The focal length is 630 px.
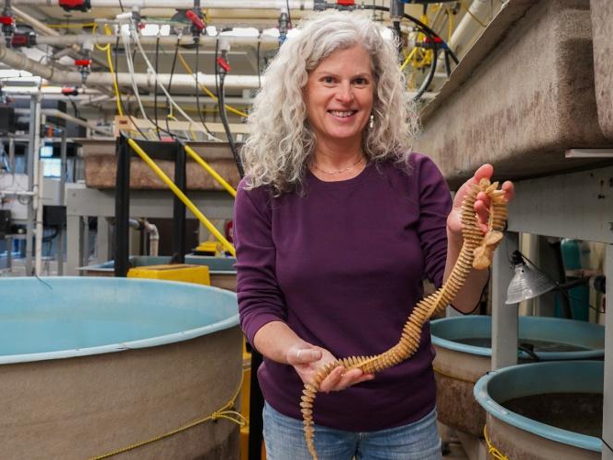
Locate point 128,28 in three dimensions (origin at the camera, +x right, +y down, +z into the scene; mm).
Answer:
(-964, -1096, 3414)

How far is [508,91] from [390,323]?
0.43 metres

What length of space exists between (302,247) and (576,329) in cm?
189

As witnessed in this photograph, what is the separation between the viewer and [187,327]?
2.14m

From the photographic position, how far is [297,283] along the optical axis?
93 centimetres

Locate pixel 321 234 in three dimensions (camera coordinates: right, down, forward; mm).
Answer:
(23, 7, 930)

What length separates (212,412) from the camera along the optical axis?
1.55 metres

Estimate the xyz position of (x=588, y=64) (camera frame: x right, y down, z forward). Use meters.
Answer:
(0.36, -0.21, 0.80)

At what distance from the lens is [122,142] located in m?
2.67

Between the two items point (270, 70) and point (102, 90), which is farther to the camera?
point (102, 90)

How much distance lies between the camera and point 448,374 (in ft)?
7.05

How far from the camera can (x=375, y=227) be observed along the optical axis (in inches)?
36.3

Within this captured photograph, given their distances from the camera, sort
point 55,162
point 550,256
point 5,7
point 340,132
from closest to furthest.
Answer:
point 340,132, point 550,256, point 5,7, point 55,162

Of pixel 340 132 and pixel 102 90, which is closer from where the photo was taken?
pixel 340 132

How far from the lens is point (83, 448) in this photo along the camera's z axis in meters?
1.29

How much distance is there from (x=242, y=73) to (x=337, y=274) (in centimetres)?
691

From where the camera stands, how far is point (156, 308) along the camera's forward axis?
218 centimetres

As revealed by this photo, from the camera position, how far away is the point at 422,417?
956mm

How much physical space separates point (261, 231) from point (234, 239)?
54mm

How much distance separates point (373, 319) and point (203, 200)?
2.32 metres

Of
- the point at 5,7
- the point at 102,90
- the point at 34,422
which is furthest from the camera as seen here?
the point at 102,90

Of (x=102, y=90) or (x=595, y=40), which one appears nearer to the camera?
(x=595, y=40)

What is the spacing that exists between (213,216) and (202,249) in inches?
91.3
